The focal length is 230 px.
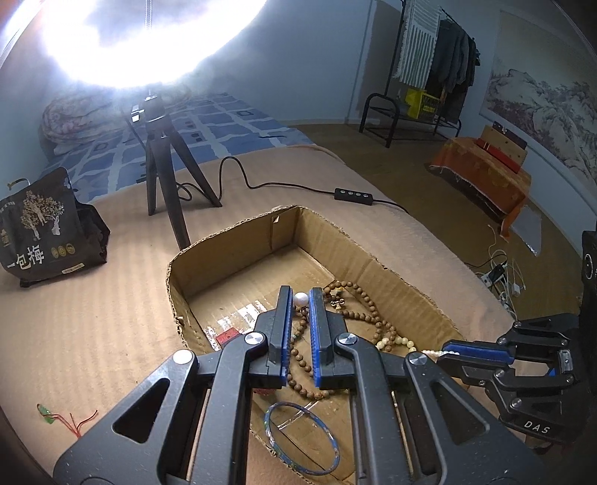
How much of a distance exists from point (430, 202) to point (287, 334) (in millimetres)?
1263

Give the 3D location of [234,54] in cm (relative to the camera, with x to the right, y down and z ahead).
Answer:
(-41.7, -115.8, 108.6)

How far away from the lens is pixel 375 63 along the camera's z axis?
1.584m

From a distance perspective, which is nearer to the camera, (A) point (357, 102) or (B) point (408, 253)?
(B) point (408, 253)

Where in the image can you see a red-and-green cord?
(52,417)

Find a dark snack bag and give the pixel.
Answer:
(41,231)

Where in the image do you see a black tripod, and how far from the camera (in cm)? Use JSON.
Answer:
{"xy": [164, 182], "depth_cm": 22.7}

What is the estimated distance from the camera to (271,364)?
70mm

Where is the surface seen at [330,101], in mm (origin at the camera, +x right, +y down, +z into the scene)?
(263, -1141, 1712)

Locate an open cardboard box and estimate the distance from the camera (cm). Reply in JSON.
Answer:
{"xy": [377, 266], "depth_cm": 21.7}

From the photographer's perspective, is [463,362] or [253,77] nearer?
[463,362]

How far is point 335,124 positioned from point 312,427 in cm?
208.6

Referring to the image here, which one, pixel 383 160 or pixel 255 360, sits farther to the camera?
pixel 383 160

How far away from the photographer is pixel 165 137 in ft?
0.692

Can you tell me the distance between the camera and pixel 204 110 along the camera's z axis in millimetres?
832

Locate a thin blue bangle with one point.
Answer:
[302, 444]

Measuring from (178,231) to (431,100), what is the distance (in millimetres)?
2283

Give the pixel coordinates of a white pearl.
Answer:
(300,299)

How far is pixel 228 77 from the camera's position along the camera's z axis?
3.882 ft

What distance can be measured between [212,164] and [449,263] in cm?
48.6

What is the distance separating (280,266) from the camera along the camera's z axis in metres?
0.267

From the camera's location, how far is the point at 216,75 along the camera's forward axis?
1.133 metres

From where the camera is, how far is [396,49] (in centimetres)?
115.8
